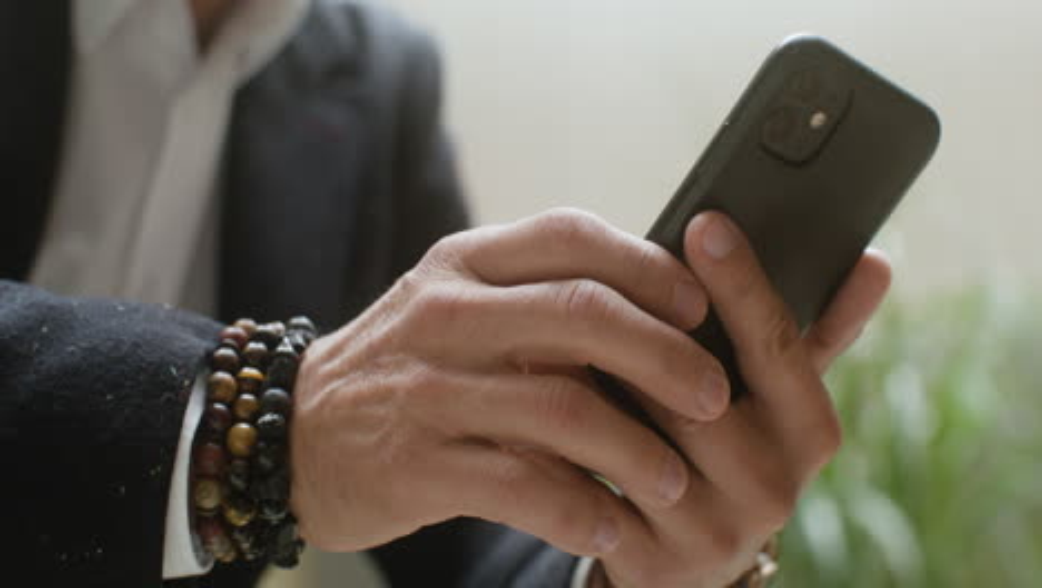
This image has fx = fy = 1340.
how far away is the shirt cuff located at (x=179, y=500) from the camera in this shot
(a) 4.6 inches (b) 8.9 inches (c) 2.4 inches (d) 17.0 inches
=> (d)
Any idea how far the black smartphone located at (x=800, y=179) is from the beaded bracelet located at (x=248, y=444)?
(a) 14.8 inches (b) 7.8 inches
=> (b)
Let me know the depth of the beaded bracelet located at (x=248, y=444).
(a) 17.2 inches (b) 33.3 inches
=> (a)
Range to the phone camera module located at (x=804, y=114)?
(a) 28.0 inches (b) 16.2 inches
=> (b)
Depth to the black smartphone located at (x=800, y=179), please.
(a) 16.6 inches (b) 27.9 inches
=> (a)
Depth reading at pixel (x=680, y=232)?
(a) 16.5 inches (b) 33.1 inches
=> (a)
